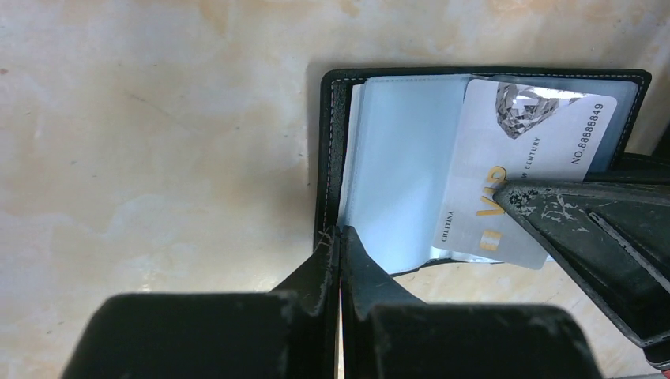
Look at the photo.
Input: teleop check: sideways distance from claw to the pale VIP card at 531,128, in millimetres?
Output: 80 millimetres to the right.
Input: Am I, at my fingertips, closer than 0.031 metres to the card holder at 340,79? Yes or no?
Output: No.
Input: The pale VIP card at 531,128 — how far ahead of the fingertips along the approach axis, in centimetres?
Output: ~3 centimetres.
